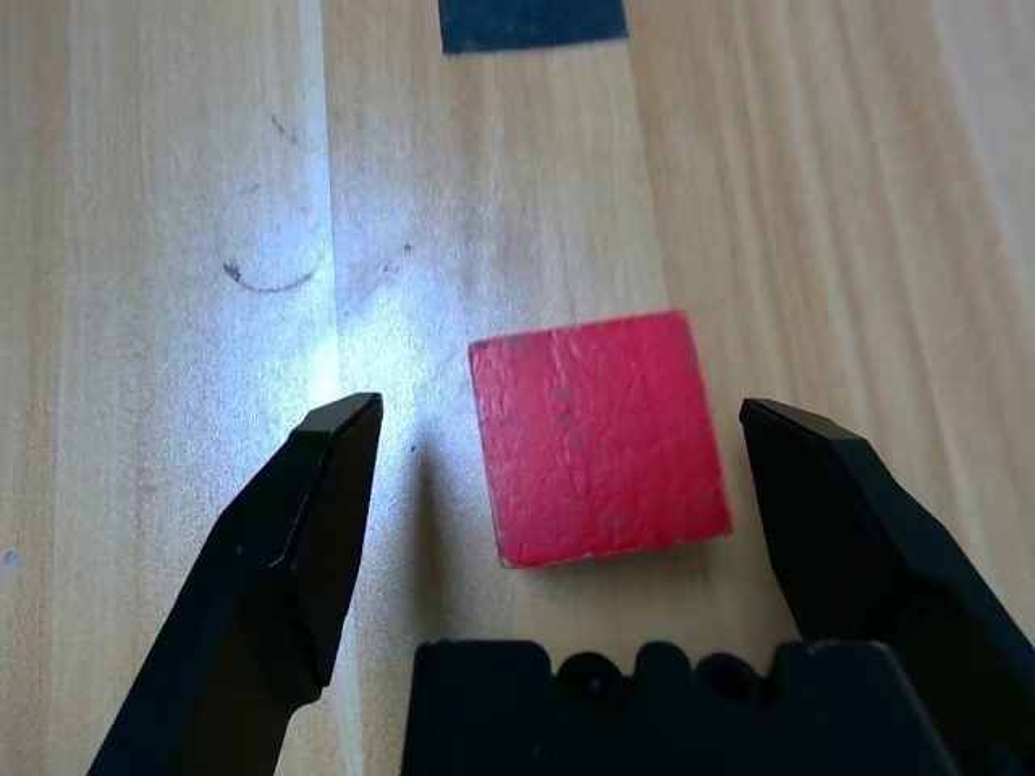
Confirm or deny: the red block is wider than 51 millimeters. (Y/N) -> N
